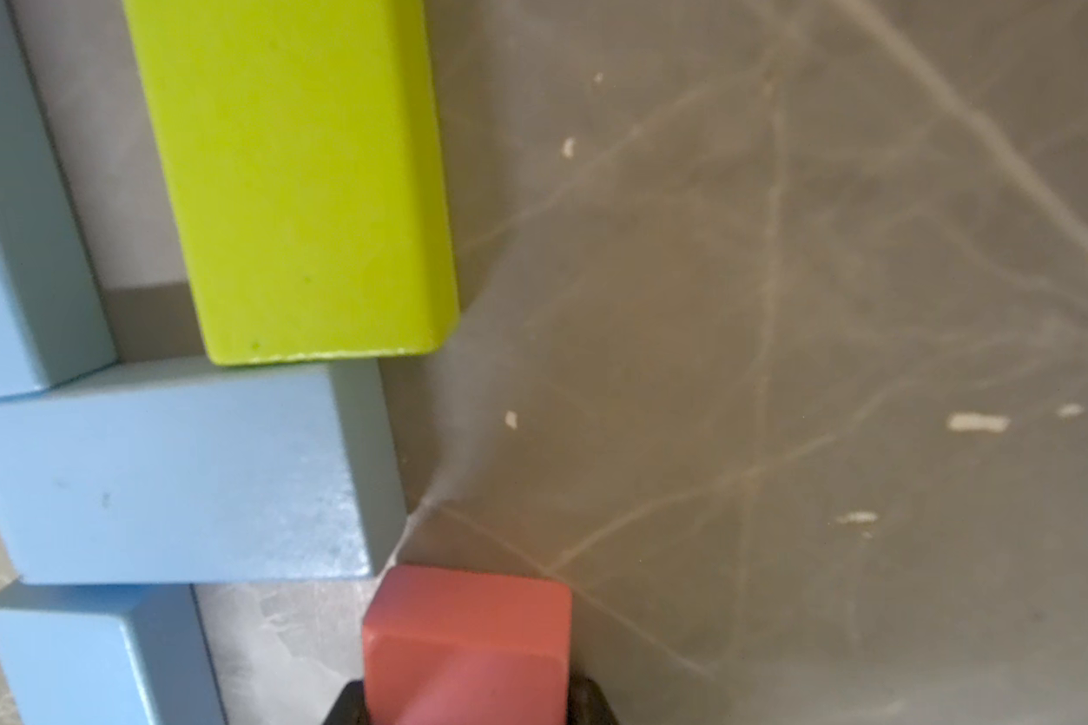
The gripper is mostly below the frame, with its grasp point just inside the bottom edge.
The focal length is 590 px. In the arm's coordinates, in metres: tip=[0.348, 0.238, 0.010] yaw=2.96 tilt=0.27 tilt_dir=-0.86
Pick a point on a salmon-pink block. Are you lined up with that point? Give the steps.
Salmon-pink block: at (466, 637)
Spot straight below the gripper: (461, 713)
Gap right in the image ~ 0.003 m
Gap up in the image ~ 0.022 m
Image right, in the arm's axes = (cos(yaw), sin(yaw)) = (cos(2.96), sin(2.96)) = (-0.984, 0.181)
Image up, in the arm's axes = (-sin(yaw), cos(yaw)) = (-0.181, -0.984)
Move = gap right * image right + gap up * image up = 0.003 * (-0.984, 0.181) + 0.022 * (-0.181, -0.984) = (-0.007, -0.021) m
Goal = tip + move = (0.348, 0.238) + (-0.007, -0.021) = (0.341, 0.217) m
Distance to move = sqrt((-0.007)**2 + (-0.021)**2) = 0.022 m
Lined up (within 0.02 m)? 0.022 >= 0.02, so no
